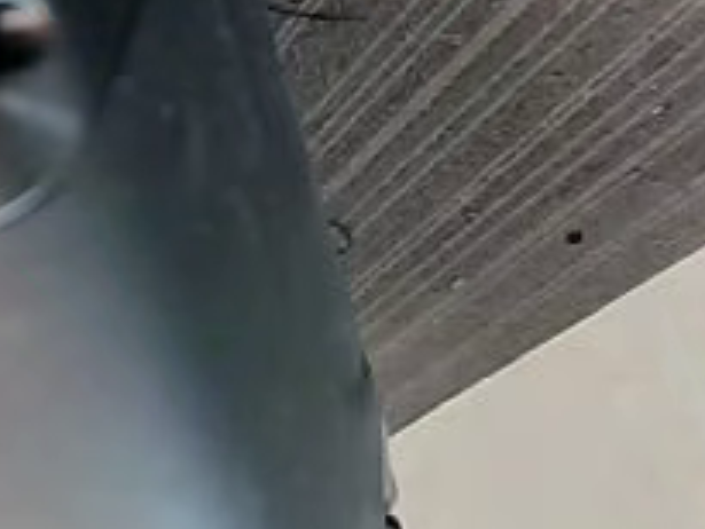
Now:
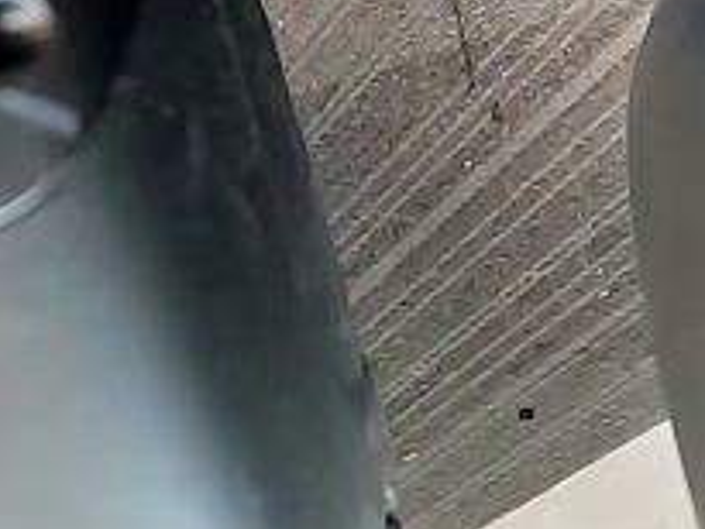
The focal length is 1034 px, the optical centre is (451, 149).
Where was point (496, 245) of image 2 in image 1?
[547, 64]
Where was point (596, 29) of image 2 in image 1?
out of view
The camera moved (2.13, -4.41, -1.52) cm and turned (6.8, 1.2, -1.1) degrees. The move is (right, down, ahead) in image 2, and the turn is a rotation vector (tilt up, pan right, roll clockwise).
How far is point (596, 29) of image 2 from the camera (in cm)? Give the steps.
Same point in image 1: out of view, so can't triangulate
Estimated depth ≈ 69.6 cm
